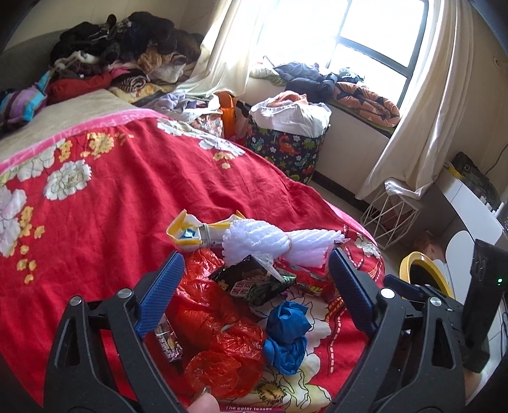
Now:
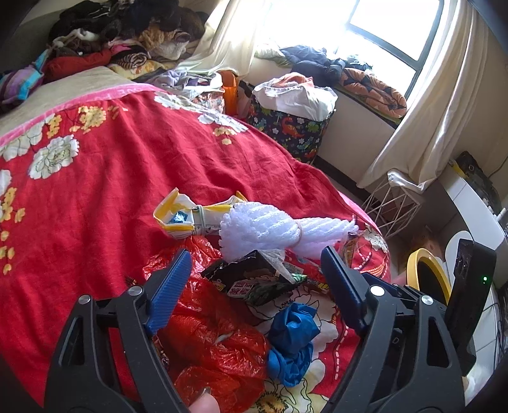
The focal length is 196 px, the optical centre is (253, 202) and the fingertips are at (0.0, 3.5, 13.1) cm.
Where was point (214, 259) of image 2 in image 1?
[218, 266]
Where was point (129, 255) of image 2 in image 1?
[146, 266]
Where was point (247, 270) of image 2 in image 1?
[244, 271]
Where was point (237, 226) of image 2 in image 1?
[236, 238]
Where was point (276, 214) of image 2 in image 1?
[266, 227]
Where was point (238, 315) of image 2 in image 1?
[240, 310]
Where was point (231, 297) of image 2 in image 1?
[233, 296]
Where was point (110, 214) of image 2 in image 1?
[128, 232]
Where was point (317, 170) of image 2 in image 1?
[309, 188]
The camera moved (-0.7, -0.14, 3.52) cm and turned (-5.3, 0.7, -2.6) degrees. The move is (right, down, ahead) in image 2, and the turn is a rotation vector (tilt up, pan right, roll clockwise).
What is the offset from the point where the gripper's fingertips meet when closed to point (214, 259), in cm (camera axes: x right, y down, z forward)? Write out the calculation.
In image 1: (218, 266)
Lens distortion: too large to triangulate
Estimated depth ≈ 14.8 cm
Right of the camera ≈ -3.1 cm
Down from the camera ≈ 4.5 cm
Offset = (right, down, depth) - fingertips = (-3.1, 4.5, 14.8) - (0.0, 3.5, 13.1) = (-3.1, 1.0, 1.7) cm
Between the fingers? maybe
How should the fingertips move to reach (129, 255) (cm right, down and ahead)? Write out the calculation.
In image 1: (146, 266)
Lens distortion: too large to triangulate
Estimated depth ≈ 13.6 cm
Right of the camera ≈ -10.5 cm
Down from the camera ≈ 4.4 cm
Offset = (right, down, depth) - fingertips = (-10.5, 4.4, 13.6) - (0.0, 3.5, 13.1) = (-10.5, 0.9, 0.5) cm
Between the fingers? no
